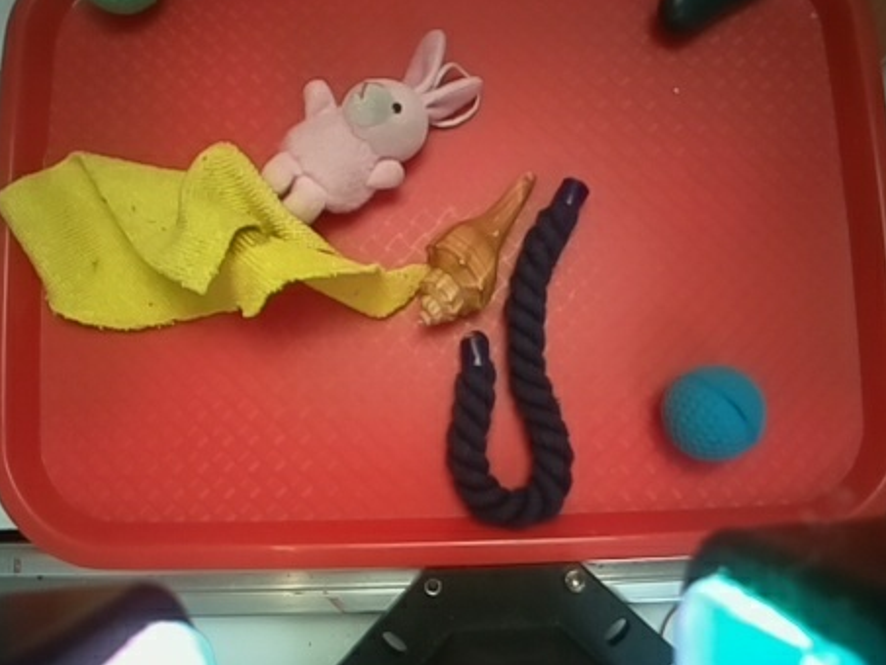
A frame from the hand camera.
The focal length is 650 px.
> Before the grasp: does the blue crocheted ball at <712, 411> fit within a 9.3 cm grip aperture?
yes
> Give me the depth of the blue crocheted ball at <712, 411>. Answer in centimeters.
26.8 cm
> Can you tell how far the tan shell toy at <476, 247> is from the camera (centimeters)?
28.1 cm
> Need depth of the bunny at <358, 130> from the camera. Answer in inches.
10.9 in
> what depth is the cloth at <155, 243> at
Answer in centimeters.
28.0 cm
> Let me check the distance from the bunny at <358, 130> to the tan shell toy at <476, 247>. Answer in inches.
2.8 in
